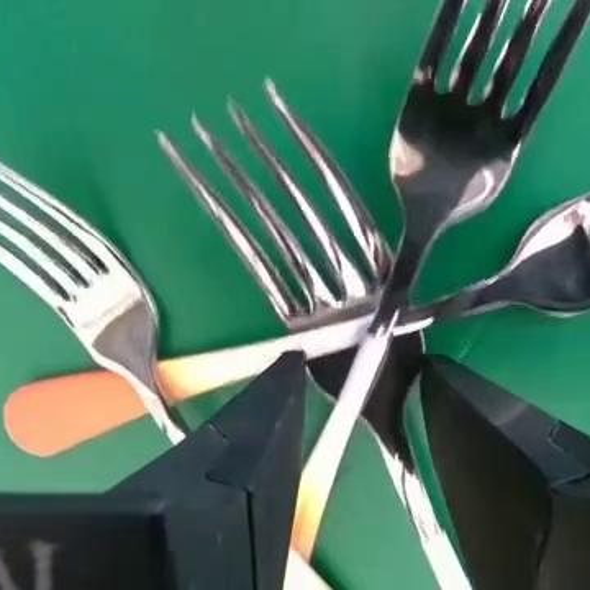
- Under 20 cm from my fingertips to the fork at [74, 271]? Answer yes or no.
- yes
